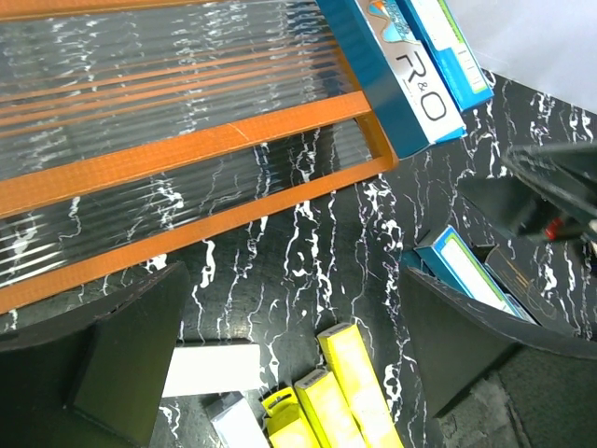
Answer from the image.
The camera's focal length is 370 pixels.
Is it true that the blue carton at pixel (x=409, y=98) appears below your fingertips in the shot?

No.

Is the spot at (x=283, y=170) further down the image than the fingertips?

No.

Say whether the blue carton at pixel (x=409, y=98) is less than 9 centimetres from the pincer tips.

No.

